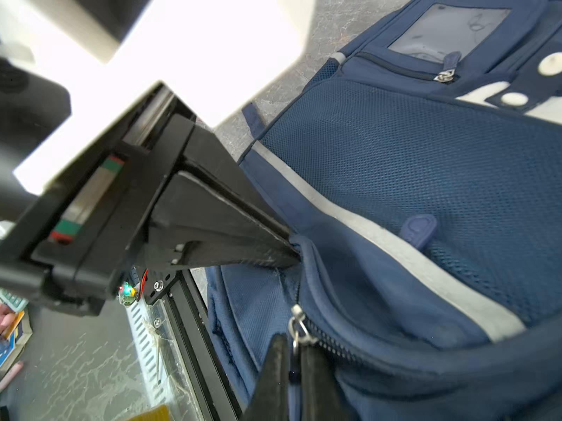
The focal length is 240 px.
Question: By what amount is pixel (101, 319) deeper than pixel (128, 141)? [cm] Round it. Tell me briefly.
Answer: 34 cm.

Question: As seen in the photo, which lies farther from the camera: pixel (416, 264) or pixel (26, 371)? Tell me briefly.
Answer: Pixel (26, 371), I'd say.

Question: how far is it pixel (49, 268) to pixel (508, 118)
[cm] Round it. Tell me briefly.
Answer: About 18 cm, straight-line.

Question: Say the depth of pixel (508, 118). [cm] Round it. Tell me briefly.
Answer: The camera is 11 cm from pixel (508, 118).

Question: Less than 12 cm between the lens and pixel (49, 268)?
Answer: yes

